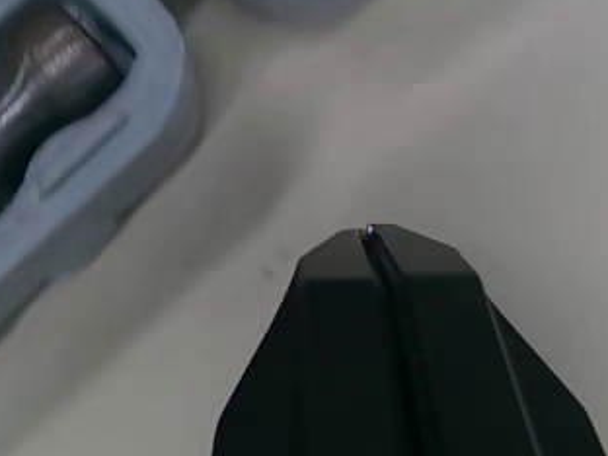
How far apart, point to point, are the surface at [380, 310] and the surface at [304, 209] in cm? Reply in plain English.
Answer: ~5.2cm
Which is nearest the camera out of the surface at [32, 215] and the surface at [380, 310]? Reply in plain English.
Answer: The surface at [380, 310].
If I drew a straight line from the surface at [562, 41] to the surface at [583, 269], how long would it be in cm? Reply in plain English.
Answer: 3.7cm or so.
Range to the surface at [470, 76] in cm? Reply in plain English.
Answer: Depth: 12.4cm.
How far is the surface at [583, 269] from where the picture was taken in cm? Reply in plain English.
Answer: Its depth is about 11.5cm.
